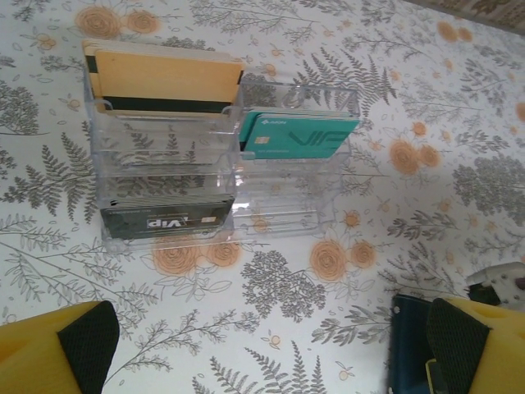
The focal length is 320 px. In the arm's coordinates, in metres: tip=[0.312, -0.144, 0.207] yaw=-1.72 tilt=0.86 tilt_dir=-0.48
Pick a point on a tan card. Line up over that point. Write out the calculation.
Tan card: pixel (164, 78)
Spot straight below the gripper: (189, 314)
Gap right in the picture ≈ -0.039 m
Gap up in the picture ≈ 0.141 m
Picture right, in the arm's axes = (cos(yaw), sin(yaw)) = (cos(-1.72), sin(-1.72)) = (-0.149, -0.989)
Picture up, in the arm's axes = (-sin(yaw), cos(yaw)) = (0.989, -0.149)
Move = gap right * picture right + gap up * picture up = -0.039 * (-0.149, -0.989) + 0.141 * (0.989, -0.149) = (0.145, 0.018) m
New position = tip + move = (0.312, -0.144) + (0.145, 0.018) = (0.457, -0.126) m
Distance to move = sqrt(0.145^2 + 0.018^2) = 0.146 m
Already lined up (within 0.02 m)? 0.146 >= 0.02, so no
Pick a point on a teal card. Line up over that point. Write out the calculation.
Teal card: pixel (299, 135)
Spot straight below the gripper: (189, 314)
Gap right in the picture ≈ 0.067 m
Gap up in the picture ≈ 0.133 m
Picture right, in the arm's axes = (cos(yaw), sin(yaw)) = (cos(-1.72), sin(-1.72)) = (-0.149, -0.989)
Picture up, in the arm's axes = (-sin(yaw), cos(yaw)) = (0.989, -0.149)
Move = gap right * picture right + gap up * picture up = 0.067 * (-0.149, -0.989) + 0.133 * (0.989, -0.149) = (0.122, -0.086) m
New position = tip + move = (0.312, -0.144) + (0.122, -0.086) = (0.434, -0.230) m
Distance to move = sqrt(0.122^2 + (-0.086)^2) = 0.149 m
Already lined up (within 0.02 m)? 0.149 >= 0.02, so no
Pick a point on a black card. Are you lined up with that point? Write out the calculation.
Black card: pixel (168, 221)
Spot straight below the gripper: (189, 314)
Gap right in the picture ≈ -0.025 m
Gap up in the picture ≈ 0.069 m
Picture right, in the arm's axes = (cos(yaw), sin(yaw)) = (cos(-1.72), sin(-1.72)) = (-0.149, -0.989)
Picture up, in the arm's axes = (-sin(yaw), cos(yaw)) = (0.989, -0.149)
Move = gap right * picture right + gap up * picture up = -0.025 * (-0.149, -0.989) + 0.069 * (0.989, -0.149) = (0.072, 0.014) m
New position = tip + move = (0.312, -0.144) + (0.072, 0.014) = (0.384, -0.130) m
Distance to move = sqrt(0.072^2 + 0.014^2) = 0.073 m
Lined up (within 0.02 m)? 0.073 >= 0.02, so no
